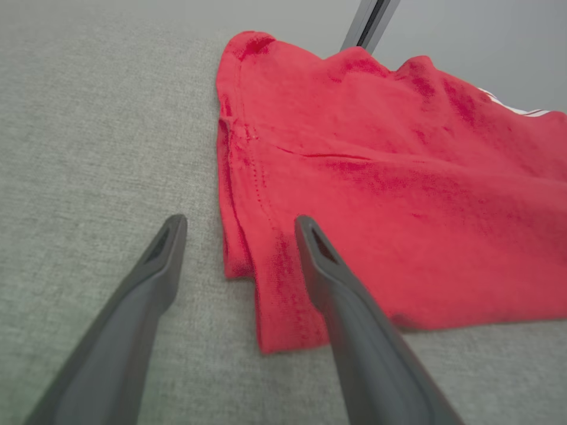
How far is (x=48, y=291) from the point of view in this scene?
3.32 inches

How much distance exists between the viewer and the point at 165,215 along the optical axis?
114 millimetres

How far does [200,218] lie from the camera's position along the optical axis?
119 mm

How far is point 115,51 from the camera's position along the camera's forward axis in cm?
19.2

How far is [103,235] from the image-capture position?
10.1cm

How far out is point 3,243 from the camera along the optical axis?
0.09m

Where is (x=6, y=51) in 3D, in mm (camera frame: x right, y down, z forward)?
(-178, -104, 158)

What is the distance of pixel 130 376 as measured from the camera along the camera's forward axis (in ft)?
0.19

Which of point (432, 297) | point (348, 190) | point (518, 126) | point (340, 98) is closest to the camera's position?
point (432, 297)

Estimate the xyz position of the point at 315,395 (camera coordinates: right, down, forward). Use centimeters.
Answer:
(1.0, 5.7, 9.3)

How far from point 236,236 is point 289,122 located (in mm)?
97

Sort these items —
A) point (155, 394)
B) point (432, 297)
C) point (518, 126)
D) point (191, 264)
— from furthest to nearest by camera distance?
point (518, 126), point (432, 297), point (191, 264), point (155, 394)

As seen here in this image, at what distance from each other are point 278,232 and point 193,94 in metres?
0.12

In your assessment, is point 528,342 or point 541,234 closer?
point 528,342

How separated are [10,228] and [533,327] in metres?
0.22

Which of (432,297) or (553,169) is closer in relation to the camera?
(432,297)

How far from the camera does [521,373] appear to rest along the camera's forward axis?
0.12 m

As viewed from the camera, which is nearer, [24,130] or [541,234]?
[24,130]

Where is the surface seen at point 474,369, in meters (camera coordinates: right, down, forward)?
(0.072, 0.059, 0.117)

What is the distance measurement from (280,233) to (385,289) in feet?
0.16

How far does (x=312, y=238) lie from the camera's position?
0.310 feet

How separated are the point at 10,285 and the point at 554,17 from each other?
3.012ft

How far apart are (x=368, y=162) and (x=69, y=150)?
0.485 feet
